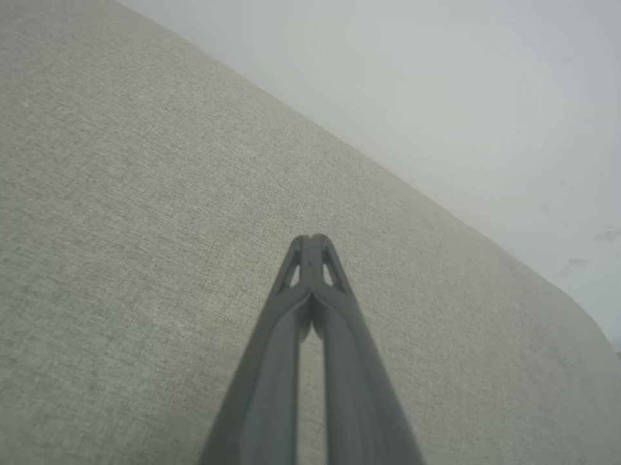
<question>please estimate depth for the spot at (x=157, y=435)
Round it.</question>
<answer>14 cm.</answer>
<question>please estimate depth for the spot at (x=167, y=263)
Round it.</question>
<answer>18 cm.</answer>
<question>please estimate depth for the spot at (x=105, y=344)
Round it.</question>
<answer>15 cm.</answer>
